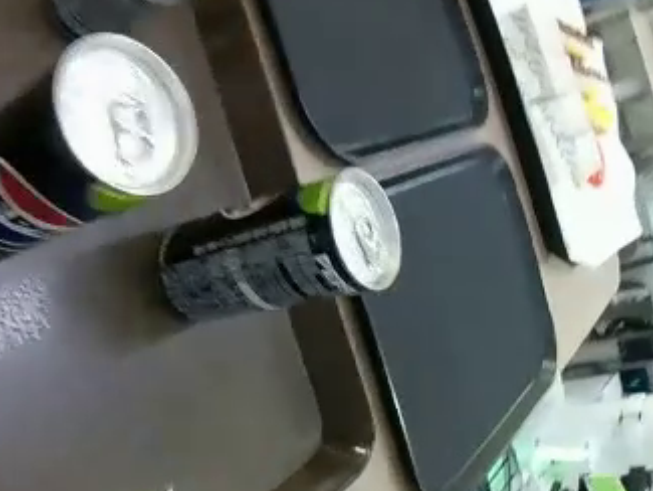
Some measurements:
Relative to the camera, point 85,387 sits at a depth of 31.6 centimeters.
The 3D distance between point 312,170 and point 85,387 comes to 23.2 centimeters.
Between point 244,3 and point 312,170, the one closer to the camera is point 244,3.
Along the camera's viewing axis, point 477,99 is 73.4 centimeters out.
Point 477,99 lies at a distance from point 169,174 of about 56.4 centimeters.
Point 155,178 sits 22.0 centimeters from the camera.
